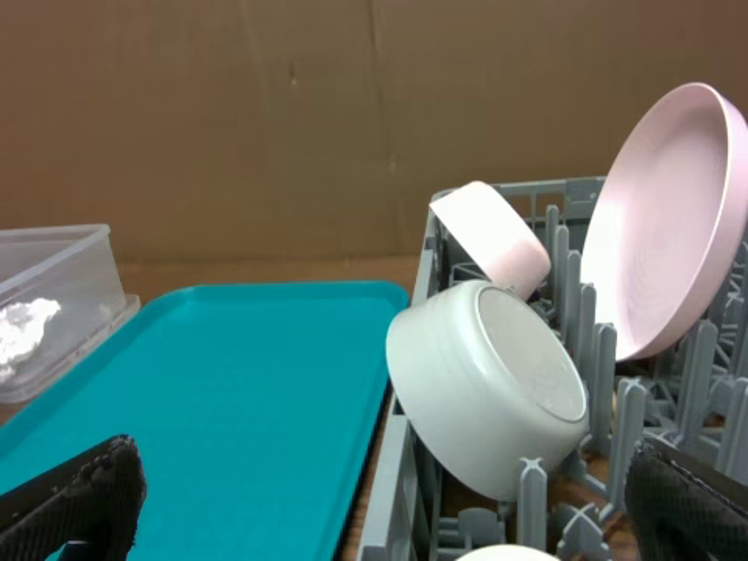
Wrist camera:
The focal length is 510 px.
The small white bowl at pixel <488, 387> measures 10.0cm across.
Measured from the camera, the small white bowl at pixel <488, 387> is 22.2cm away.
